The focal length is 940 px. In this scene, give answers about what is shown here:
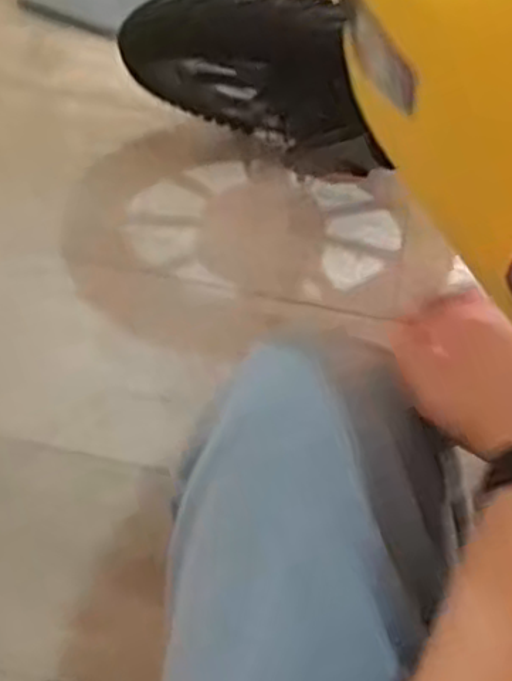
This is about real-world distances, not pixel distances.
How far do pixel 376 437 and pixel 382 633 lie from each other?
0.084 meters

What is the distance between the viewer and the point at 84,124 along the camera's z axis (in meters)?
1.064

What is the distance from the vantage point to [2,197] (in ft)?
3.443

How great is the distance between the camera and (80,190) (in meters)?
1.004

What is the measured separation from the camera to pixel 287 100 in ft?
2.920

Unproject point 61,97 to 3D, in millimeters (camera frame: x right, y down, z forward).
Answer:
(-227, -284, 1073)

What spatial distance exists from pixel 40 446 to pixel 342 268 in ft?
1.179

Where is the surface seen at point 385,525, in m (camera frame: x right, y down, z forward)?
(0.060, 0.083, 0.447)

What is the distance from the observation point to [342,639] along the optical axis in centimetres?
42.3

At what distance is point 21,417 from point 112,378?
9.5 cm

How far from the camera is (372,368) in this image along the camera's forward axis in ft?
1.529

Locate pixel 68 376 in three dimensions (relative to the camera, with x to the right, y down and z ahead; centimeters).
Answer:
(-18.9, 3.3, 97.3)

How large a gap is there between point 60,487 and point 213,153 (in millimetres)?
385

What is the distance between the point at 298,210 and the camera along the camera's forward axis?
3.417 ft

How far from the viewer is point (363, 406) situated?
453 millimetres

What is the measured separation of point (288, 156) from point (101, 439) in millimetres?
333

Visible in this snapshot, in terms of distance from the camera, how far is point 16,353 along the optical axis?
3.210ft

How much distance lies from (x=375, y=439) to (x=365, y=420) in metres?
0.010
